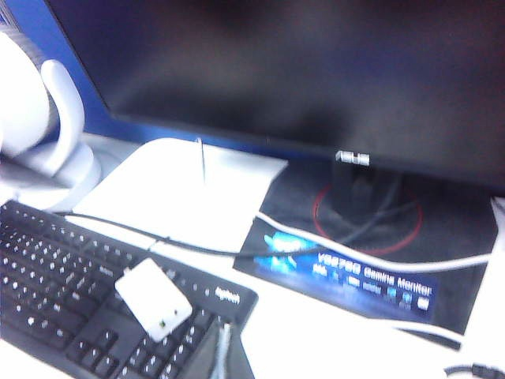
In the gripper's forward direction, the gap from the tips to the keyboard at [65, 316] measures 19.3 centimetres.
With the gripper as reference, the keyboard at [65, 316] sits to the left.
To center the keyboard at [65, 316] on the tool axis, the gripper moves 20.1 centimetres to the left and 23.9 centimetres down.
